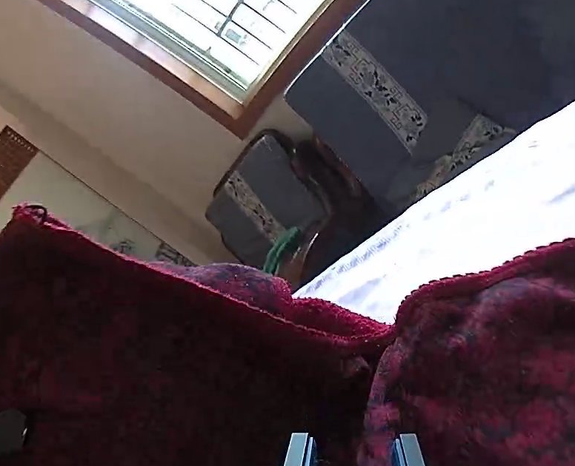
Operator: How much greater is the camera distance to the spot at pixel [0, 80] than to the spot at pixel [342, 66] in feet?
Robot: 2.6 feet
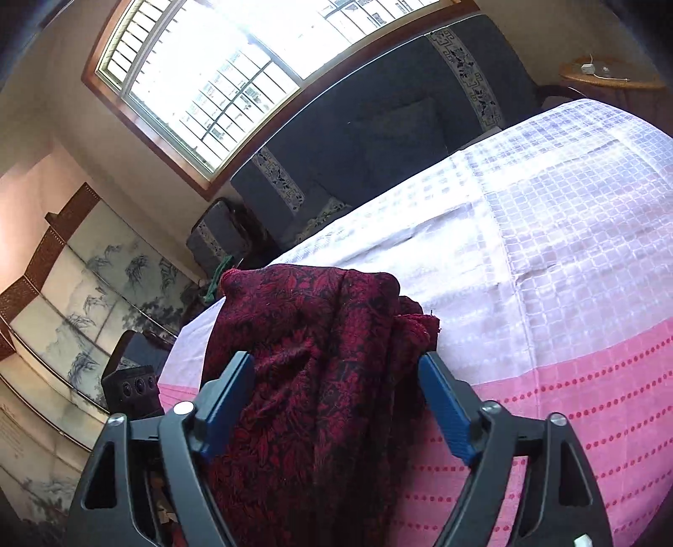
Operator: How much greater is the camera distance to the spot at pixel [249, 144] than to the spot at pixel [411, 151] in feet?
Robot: 1.3 feet
